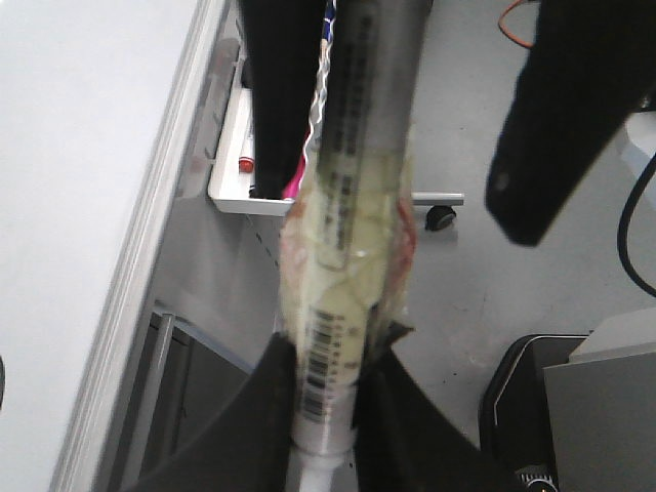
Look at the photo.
The picture puts the point at 565,419 at a depth of 73cm.
How much farther the point at 455,120 is than the point at 31,309 from the camera: 106cm.
Of the point at 387,426 and the point at 468,391, the one sitting further away is the point at 468,391.
